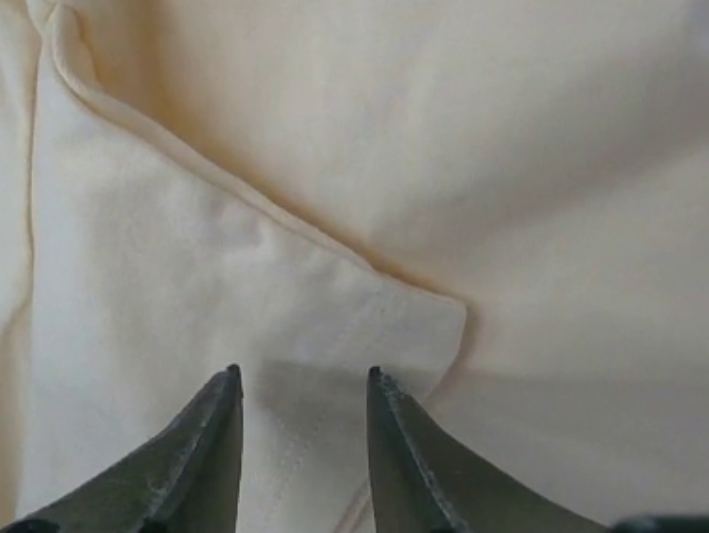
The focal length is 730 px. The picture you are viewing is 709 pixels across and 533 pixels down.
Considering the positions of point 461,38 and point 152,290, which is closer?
point 461,38

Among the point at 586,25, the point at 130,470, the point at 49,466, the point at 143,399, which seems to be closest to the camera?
the point at 130,470

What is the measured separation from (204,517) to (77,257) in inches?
3.21

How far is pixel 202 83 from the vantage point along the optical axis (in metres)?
0.152

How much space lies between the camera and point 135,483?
9.0 centimetres

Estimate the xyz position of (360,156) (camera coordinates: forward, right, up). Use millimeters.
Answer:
(142, 1, 21)

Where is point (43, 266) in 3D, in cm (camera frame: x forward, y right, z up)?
(17.1, -7.4, 0.0)

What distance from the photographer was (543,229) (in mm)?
144

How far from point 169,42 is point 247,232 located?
0.042 metres

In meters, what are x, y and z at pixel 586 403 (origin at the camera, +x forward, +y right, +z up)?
(0.156, 0.049, -0.029)

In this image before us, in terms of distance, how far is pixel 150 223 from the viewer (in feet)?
0.501

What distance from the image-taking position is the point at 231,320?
159 mm

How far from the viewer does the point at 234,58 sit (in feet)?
0.481

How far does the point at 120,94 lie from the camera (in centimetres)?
15.5

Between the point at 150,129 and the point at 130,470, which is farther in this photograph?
the point at 150,129

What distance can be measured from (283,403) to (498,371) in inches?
1.92

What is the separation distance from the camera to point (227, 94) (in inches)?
5.94

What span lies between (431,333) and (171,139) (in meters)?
0.067

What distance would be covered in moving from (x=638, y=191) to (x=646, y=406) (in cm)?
4.7

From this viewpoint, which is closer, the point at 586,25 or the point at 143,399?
the point at 586,25

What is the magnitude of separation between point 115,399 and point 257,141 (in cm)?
7.2

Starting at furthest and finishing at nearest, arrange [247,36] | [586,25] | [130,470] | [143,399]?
[143,399], [247,36], [586,25], [130,470]

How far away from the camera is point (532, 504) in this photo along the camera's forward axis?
85 mm
